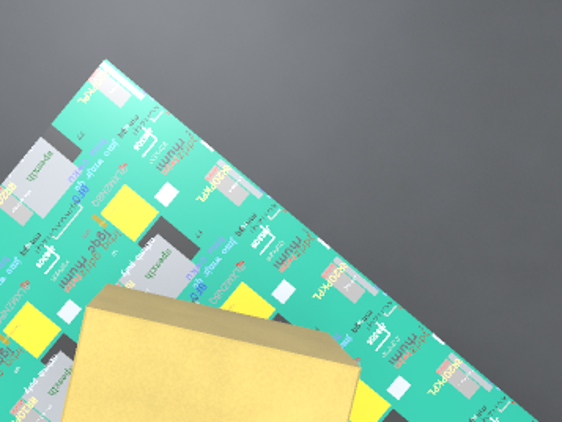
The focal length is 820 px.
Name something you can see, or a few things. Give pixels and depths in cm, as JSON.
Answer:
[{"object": "book", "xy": [210, 246], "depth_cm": 27.7}, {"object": "block", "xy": [210, 394], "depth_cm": 22.0}]

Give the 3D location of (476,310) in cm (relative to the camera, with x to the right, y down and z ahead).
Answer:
(7.1, 3.7, 30.8)

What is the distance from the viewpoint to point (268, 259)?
279 mm

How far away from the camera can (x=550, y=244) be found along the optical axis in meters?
0.31

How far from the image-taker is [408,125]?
0.30 m

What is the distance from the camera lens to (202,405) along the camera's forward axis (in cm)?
22.0

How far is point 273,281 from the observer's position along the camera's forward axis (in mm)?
279

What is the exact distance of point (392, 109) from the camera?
0.995 ft

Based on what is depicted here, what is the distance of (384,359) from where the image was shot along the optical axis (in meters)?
0.28

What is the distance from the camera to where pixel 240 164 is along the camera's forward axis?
0.30 m

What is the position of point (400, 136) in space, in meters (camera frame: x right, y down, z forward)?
(0.043, -0.027, 0.304)
